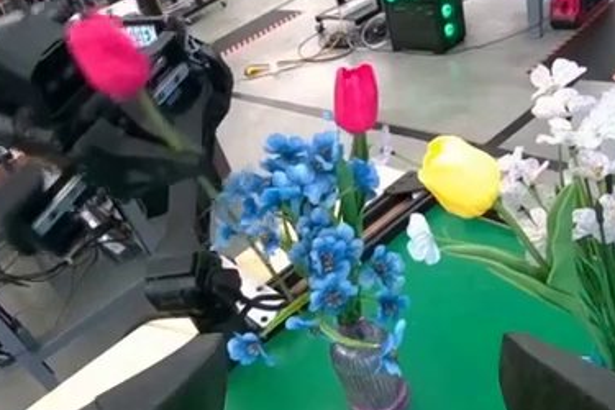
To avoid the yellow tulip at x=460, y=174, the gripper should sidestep left.
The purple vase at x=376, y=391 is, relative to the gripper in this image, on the right.
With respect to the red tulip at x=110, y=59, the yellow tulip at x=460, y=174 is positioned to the right in the frame.
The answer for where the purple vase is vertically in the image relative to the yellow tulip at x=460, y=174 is down.
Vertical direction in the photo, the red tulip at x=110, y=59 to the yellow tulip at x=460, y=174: down.
